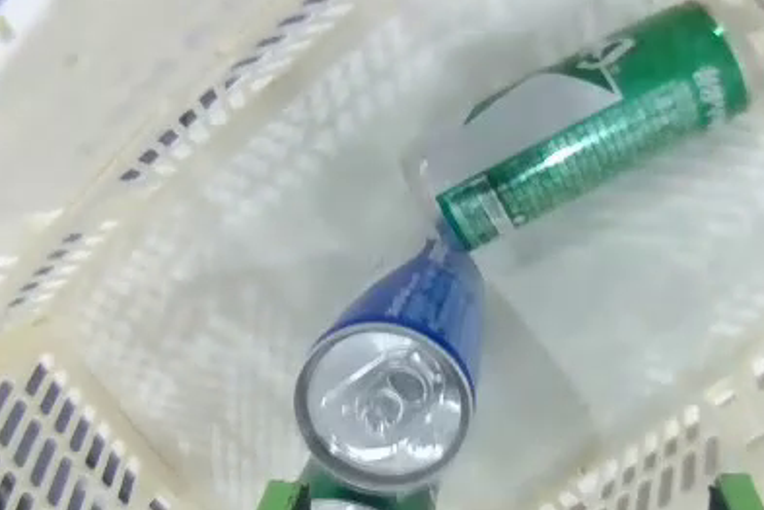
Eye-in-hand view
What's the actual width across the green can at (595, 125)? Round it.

2 inches

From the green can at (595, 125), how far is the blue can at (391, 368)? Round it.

5 inches

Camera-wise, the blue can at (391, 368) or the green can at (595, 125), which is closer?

the blue can

